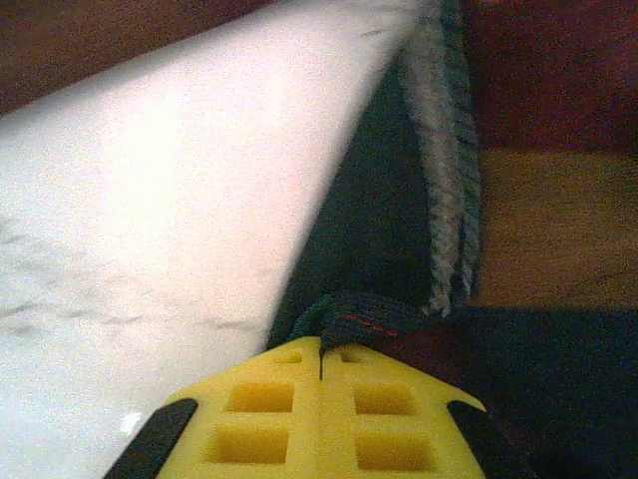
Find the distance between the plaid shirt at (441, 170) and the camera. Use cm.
Around 9.0 centimetres.
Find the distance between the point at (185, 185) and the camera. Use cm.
Around 8.7 centimetres.
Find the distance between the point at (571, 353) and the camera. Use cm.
Around 9.8 centimetres.
